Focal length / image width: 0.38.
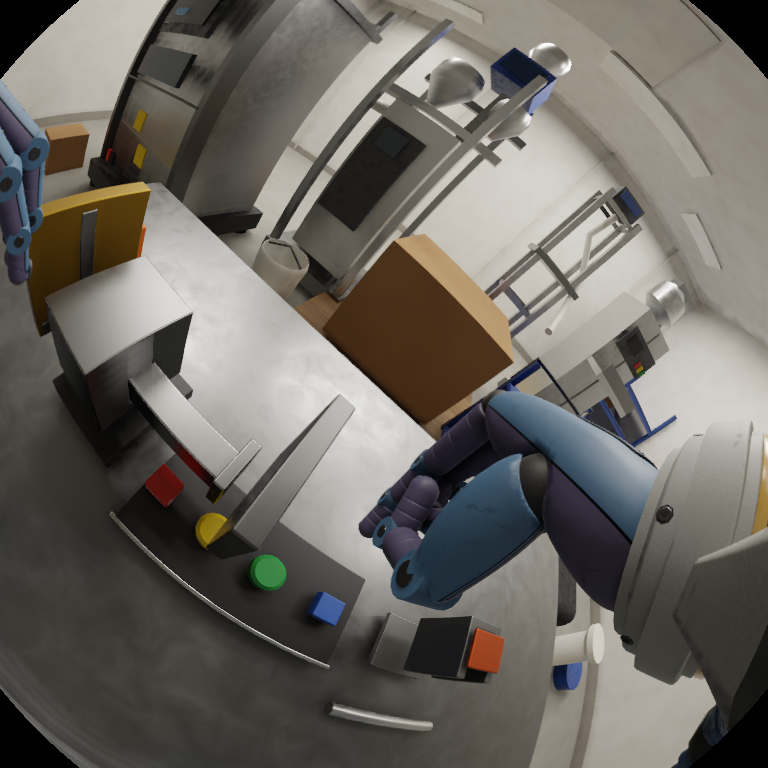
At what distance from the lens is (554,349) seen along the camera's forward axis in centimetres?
292.9

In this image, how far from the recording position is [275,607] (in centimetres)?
24.0

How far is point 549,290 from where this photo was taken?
2.546 meters

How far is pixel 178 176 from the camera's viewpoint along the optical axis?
1.051 meters

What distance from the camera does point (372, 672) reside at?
0.857 ft

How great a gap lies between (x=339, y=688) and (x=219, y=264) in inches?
29.13

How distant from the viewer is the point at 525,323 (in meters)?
2.489

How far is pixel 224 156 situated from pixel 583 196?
5.459m

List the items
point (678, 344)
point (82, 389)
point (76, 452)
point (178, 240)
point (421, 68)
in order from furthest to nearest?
point (678, 344), point (421, 68), point (178, 240), point (76, 452), point (82, 389)

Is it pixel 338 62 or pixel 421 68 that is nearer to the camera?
pixel 338 62

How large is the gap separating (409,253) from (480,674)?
153.2 cm

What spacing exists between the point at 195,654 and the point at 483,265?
5824 millimetres

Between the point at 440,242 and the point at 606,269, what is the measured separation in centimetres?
327.0

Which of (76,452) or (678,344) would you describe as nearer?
(76,452)

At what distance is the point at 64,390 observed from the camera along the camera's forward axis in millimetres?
193

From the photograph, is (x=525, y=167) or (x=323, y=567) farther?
(x=525, y=167)

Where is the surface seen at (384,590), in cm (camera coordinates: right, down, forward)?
(0.1, 30.0, 35.7)

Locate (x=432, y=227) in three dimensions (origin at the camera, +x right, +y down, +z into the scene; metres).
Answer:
(0.907, -2.928, 4.947)

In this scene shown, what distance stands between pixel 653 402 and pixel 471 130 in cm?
502.8

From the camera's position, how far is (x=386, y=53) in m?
3.103

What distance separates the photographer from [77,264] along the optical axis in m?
0.158

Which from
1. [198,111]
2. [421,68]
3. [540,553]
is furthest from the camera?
[421,68]

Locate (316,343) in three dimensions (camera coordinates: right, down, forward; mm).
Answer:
(-132, -79, 566)
